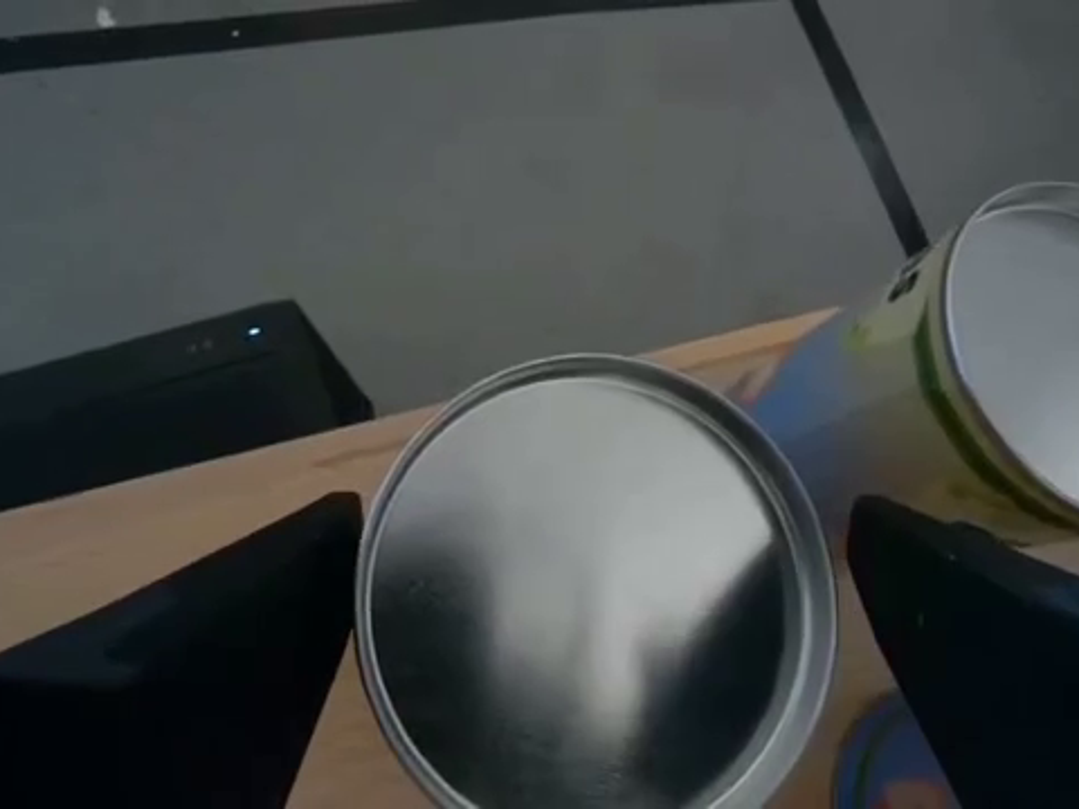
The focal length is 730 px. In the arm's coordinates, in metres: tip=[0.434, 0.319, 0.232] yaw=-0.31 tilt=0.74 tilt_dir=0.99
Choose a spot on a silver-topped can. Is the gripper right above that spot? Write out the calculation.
Silver-topped can: pixel (596, 578)
Spot straight below the gripper: (616, 542)
Error right in the image ≈ -0.004 m
Error up in the image ≈ -0.005 m
Image right, in the arm's axes = (cos(yaw), sin(yaw)) = (cos(-0.31), sin(-0.31)) = (0.952, -0.305)
Image up, in the arm's axes = (-sin(yaw), cos(yaw)) = (0.305, 0.952)
Move = error right * image right + error up * image up = -0.004 * (0.952, -0.305) + (-0.005) * (0.305, 0.952) = (-0.005, -0.004) m
Goal = tip + move = (0.434, 0.319) + (-0.005, -0.004) = (0.429, 0.315) m
Length of the move = sqrt((-0.005)^2 + (-0.004)^2) = 0.006 m
Lined up (within 0.02 m)? 0.006 < 0.02, so yes
